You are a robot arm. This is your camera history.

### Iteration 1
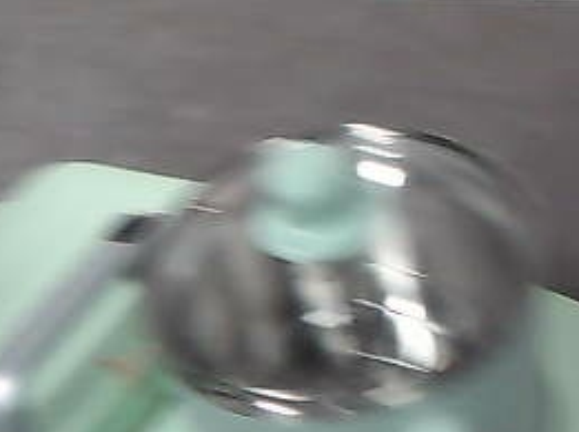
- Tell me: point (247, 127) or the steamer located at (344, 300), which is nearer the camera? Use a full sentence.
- Checking point (247, 127) against the steamer located at (344, 300), the one with less depth is the steamer located at (344, 300).

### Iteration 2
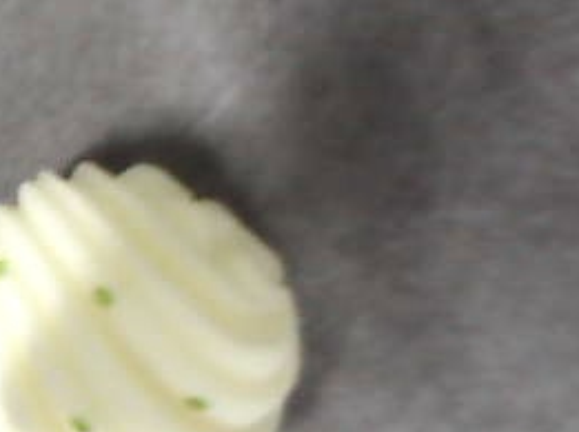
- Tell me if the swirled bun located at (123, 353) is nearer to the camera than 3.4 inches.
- No
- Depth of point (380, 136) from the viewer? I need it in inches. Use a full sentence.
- Relative to the camera, point (380, 136) sits at a depth of 6.2 inches.
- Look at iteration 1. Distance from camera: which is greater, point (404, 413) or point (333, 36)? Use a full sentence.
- Depth comparison of point (404, 413) and point (333, 36): the farther is point (333, 36).
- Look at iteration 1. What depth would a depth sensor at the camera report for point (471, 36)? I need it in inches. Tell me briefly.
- Point (471, 36) lies at roughly 30.9 inches from the camera.
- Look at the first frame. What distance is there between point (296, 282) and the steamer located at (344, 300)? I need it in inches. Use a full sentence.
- The direct distance between point (296, 282) and the steamer located at (344, 300) works out to 0.9 inches.
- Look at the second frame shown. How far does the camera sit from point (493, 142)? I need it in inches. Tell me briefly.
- Measured from the camera, point (493, 142) is 6.1 inches away.
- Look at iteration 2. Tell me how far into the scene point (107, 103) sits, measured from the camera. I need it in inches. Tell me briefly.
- In camera coordinates, point (107, 103) has a depth of 6.2 inches.
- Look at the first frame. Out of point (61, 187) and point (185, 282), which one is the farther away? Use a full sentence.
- Comparing point (185, 282) and point (61, 187), the more distant object is point (61, 187).
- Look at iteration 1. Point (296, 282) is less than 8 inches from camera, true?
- No
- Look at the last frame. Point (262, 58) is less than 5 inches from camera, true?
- No
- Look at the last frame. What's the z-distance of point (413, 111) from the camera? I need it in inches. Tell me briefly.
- The distance between the lens and point (413, 111) is 6.1 inches.
